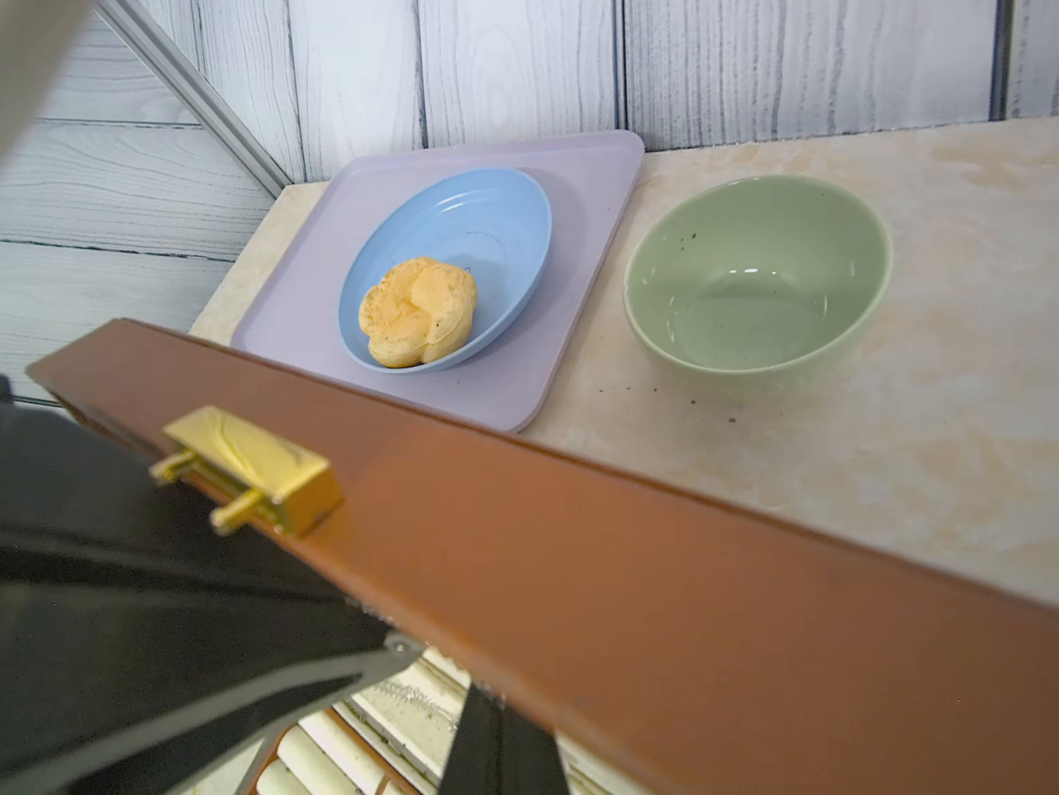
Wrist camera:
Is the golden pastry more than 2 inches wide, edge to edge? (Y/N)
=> Y
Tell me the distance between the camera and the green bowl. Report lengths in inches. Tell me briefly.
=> Its depth is about 10.2 inches.
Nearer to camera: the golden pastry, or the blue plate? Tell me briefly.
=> Closer: the golden pastry
